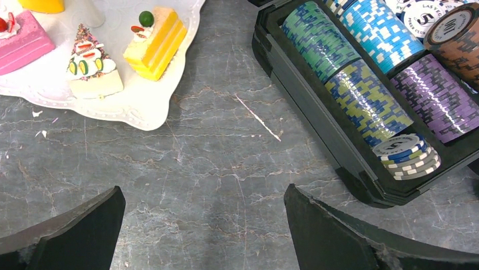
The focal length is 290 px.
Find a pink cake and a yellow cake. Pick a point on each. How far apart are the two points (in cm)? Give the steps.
Pink cake: at (9, 53), depth ~ 29.1 cm
Yellow cake: at (152, 48), depth ~ 27.4 cm
Difference in the image plane ~ 15.0 cm
Depth difference = 29.1 - 27.4 = 1.7 cm
Total distance = sqrt(difference in the image plane**2 + depth difference**2) = sqrt(15.0**2 + 1.7**2) = 15.1 cm
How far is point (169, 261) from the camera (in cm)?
25.9
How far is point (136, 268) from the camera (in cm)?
25.8
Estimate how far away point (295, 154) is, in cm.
28.4
